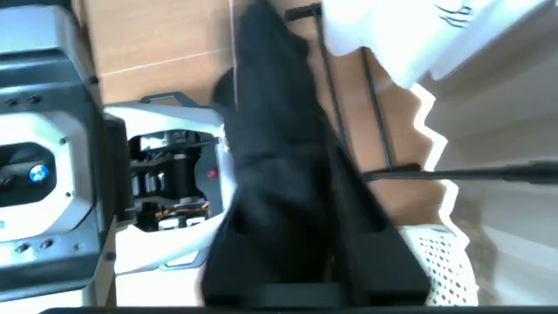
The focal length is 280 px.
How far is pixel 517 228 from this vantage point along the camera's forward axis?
2.783ft

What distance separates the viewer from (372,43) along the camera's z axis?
85.5 cm

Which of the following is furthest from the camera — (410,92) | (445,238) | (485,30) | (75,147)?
(410,92)

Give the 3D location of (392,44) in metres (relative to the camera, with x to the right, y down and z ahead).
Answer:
(0.322, -0.305, 0.768)

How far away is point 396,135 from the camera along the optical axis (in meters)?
1.20

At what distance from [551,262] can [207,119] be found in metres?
1.07

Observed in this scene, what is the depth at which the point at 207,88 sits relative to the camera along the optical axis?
1.21 meters

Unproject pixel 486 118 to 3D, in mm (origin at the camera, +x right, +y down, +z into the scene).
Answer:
(657, -117, 863)

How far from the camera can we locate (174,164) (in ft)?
3.14

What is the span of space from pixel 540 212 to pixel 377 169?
1.761 feet

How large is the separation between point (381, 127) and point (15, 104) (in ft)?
3.79

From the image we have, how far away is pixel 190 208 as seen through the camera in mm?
943

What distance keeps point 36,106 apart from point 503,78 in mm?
1000

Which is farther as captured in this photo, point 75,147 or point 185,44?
point 185,44

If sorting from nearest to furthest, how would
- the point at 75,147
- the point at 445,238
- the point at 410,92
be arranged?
the point at 75,147, the point at 445,238, the point at 410,92

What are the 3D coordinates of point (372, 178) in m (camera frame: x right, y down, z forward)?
(0.392, 0.090, 1.135)

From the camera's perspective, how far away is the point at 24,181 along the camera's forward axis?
0.34m

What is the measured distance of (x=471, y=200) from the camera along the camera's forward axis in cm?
104.0

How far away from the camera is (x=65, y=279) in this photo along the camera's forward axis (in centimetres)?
32.8

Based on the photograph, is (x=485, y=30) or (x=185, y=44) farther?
(x=185, y=44)

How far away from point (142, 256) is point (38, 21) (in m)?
0.72

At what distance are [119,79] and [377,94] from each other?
111.7cm

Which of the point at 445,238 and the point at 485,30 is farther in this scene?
the point at 445,238
